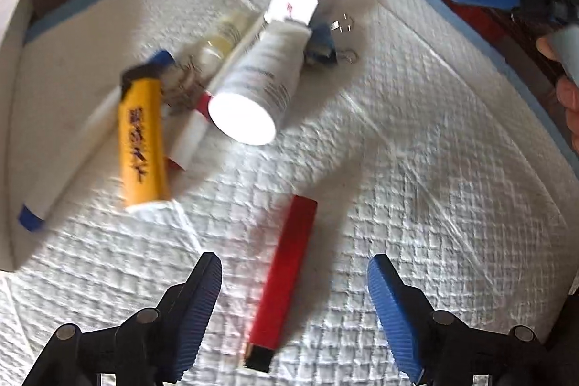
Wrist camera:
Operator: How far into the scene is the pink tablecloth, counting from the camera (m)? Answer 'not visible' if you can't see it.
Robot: not visible
Operator: Locate a red stick and estimate the distance from the camera (m). Answer 'not visible' if you can't see it.
Robot: (x=283, y=284), 0.120 m
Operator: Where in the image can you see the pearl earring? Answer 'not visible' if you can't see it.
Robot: not visible
